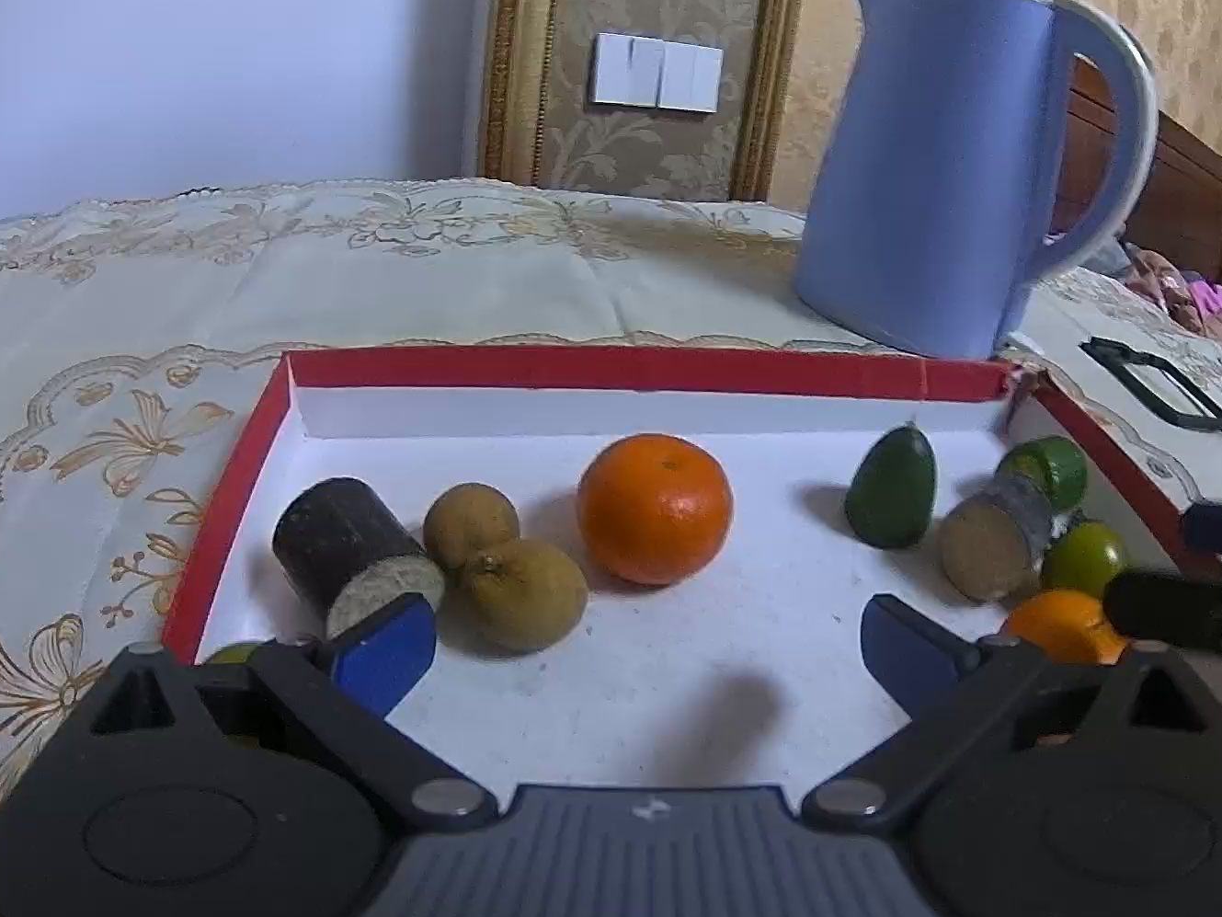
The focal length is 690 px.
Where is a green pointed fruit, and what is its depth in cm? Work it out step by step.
Pixel: (890, 487)
Endpoints: (869, 545), (924, 434)
Apparent size = √((924 − 869)² + (545 − 434)²) = 124 px
True size ≈ 4.2 cm
Distance = focal length × true size ÷ apparent size = 690 × 4.2 ÷ 124 = 23.4 cm
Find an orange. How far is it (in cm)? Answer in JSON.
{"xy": [653, 509], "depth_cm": 17.8}
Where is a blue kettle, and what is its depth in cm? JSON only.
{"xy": [946, 175], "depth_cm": 32.7}
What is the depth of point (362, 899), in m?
0.043
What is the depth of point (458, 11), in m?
0.711
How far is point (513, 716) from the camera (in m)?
0.151
